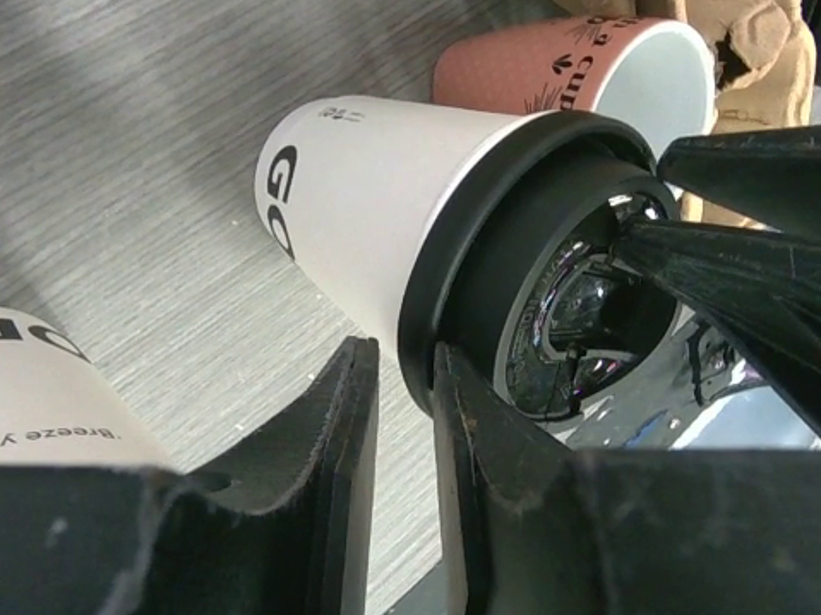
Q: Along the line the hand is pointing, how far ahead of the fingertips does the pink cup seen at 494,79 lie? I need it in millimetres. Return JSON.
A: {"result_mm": 114}
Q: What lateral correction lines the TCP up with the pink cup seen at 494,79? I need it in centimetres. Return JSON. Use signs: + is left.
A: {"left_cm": -3.0}
